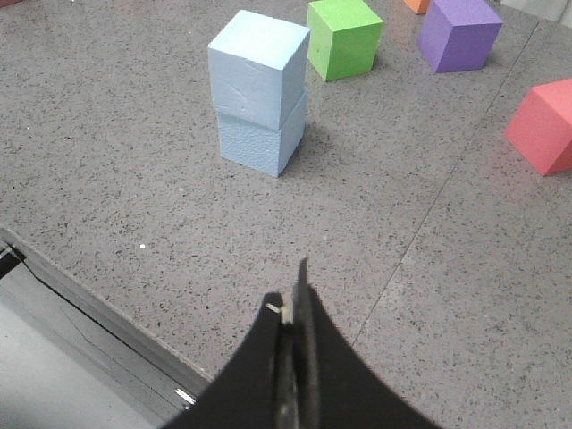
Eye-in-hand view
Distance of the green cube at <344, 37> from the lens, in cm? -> 46.1
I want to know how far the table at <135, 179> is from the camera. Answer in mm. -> 395
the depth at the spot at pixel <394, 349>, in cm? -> 31.5
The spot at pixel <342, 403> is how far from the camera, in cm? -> 6.7
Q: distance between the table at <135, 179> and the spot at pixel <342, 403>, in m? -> 0.361
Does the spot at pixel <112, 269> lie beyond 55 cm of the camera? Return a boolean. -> False
